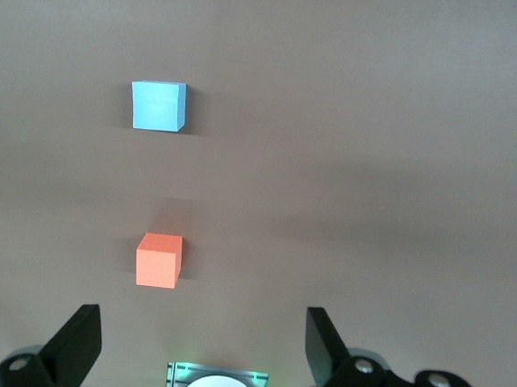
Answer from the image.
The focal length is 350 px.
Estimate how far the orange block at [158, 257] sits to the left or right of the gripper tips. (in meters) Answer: My estimate is 0.094 meters to the left.
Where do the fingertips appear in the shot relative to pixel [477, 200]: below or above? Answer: The fingertips appear below pixel [477, 200] in the shot.
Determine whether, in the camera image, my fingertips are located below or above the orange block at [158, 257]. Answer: In the camera image, the fingertips are below the orange block at [158, 257].
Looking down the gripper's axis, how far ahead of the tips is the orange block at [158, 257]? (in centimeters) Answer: The orange block at [158, 257] is 35.8 centimeters ahead.
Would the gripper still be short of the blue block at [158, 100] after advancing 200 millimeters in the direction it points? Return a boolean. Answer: true
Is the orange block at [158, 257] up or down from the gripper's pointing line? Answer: You'd move down.
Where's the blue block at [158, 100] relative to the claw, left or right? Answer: The answer is left.
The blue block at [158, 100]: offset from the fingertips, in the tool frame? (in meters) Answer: Go 0.079 meters to the left, 0.138 meters up and 0.306 meters forward.
